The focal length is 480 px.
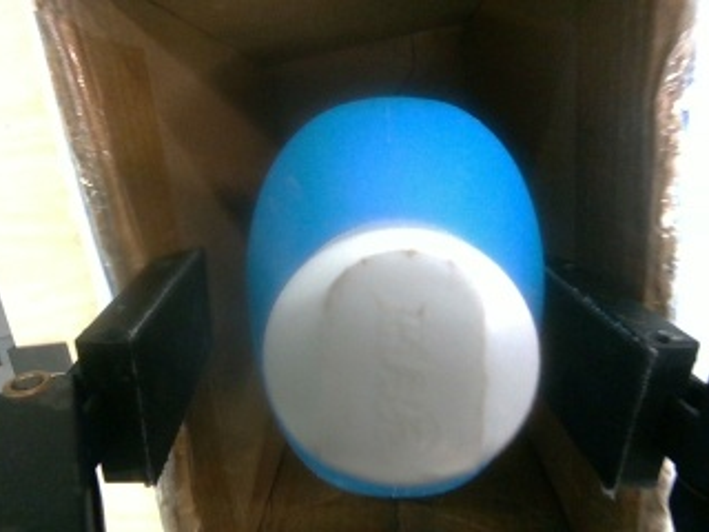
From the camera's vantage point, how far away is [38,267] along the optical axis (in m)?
0.28

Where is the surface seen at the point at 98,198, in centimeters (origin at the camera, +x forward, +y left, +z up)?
(8.5, 4.7, 1.2)

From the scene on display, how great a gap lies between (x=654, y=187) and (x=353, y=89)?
17.1cm

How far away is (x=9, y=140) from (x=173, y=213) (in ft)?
0.80

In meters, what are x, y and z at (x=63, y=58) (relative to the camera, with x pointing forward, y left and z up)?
(0.076, 0.048, 0.035)

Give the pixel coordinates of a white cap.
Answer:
(397, 342)

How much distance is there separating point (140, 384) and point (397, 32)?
0.658ft

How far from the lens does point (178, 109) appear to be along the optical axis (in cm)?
12.0

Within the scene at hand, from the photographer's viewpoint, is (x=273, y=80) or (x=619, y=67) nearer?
(x=619, y=67)

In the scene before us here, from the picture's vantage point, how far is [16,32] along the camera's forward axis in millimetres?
247

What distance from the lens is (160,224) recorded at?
87mm

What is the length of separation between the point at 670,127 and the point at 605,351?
3.8 centimetres

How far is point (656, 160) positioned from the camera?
8.6cm

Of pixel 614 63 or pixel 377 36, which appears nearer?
pixel 614 63

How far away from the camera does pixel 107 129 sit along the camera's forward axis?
85mm

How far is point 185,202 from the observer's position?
0.389 feet

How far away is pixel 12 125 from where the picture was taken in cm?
26.1

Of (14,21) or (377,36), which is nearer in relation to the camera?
(377,36)
